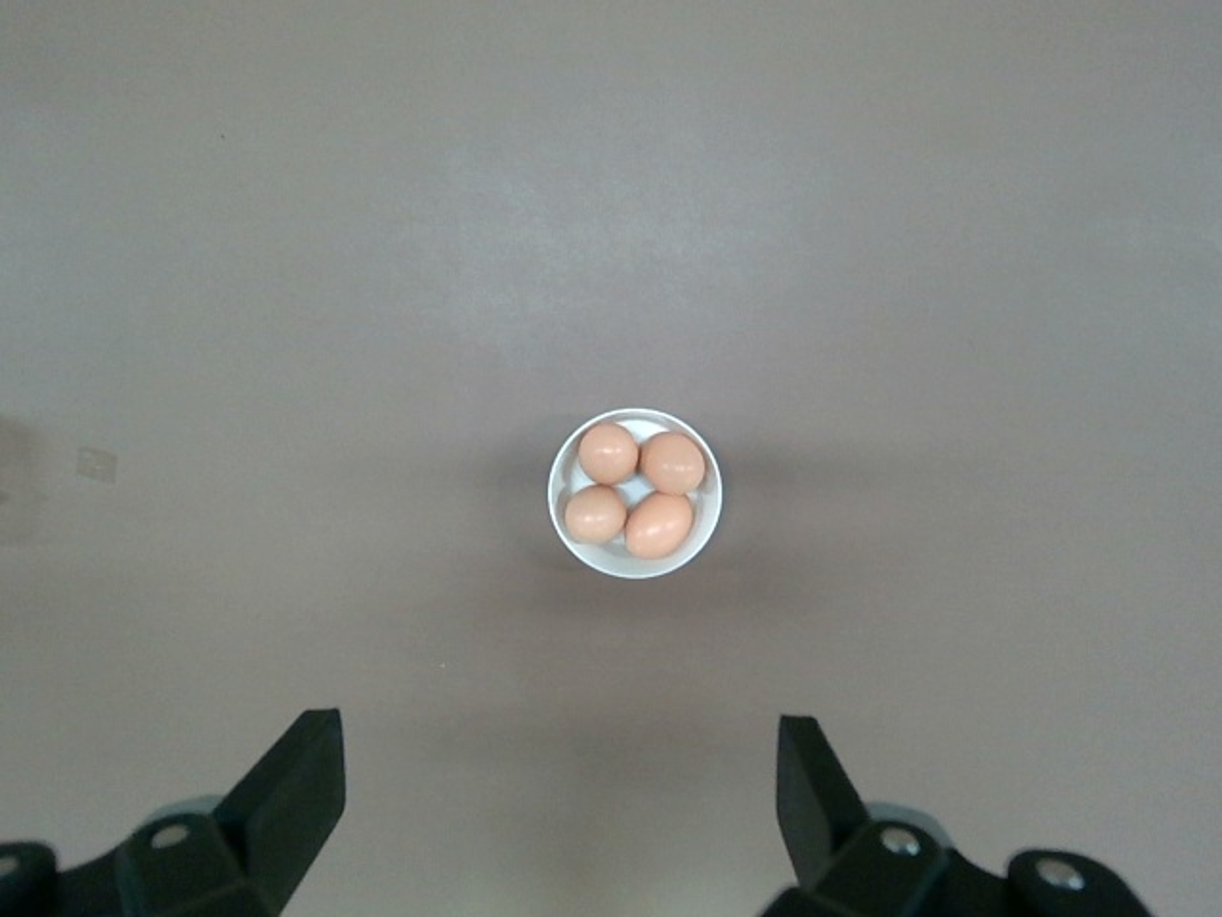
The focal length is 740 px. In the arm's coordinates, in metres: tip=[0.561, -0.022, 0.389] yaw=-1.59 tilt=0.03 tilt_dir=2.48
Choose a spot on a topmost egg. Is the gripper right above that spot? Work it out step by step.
Topmost egg: pixel (608, 449)
Where the gripper would land: (604, 477)
Offset right in the image ≈ 0.004 m
Offset up in the image ≈ 0.020 m
Image right, in the arm's axes = (cos(yaw), sin(yaw)) = (cos(-1.59), sin(-1.59)) = (-0.019, -1.000)
Image up, in the arm's axes = (-sin(yaw), cos(yaw)) = (1.000, -0.019)
Move = offset right × image right + offset up × image up = 0.004 × (-0.019, -1.000) + 0.020 × (1.000, -0.019) = (0.020, -0.004) m
Target = tip + move = (0.561, -0.022) + (0.020, -0.004) = (0.581, -0.026) m
Length of the move = √(0.020² + (-0.004)²) = 0.02040 m
Lined up (within 0.02 m)? 0.02040 ≥ 0.02, so no
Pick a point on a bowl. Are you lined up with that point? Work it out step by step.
Bowl: pixel (608, 558)
Where the gripper would land: (604, 477)
Offset right in the image ≈ 0.002 m
Offset up in the image ≈ -0.061 m
Image right, in the arm's axes = (cos(yaw), sin(yaw)) = (cos(-1.59), sin(-1.59)) = (-0.019, -1.000)
Image up, in the arm's axes = (-sin(yaw), cos(yaw)) = (1.000, -0.019)
Move = offset right × image right + offset up × image up = 0.002 × (-0.019, -1.000) + (-0.061) × (1.000, -0.019) = (-0.061, -0.001) m
Target = tip + move = (0.561, -0.022) + (-0.061, -0.001) = (0.500, -0.023) m
Length of the move = √((-0.061)² + (-0.001)²) = 0.061 m
Lined up (within 0.02 m)? 0.061 ≥ 0.02, so no
